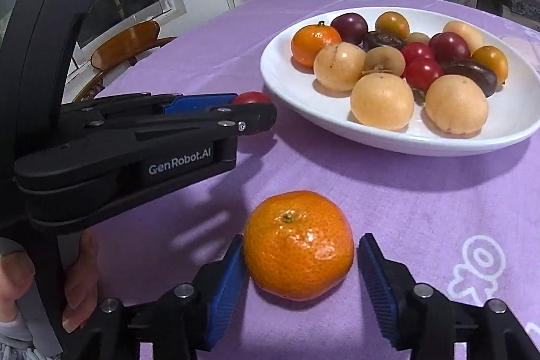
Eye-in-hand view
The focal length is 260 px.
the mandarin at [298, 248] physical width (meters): 0.05
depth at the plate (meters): 0.15
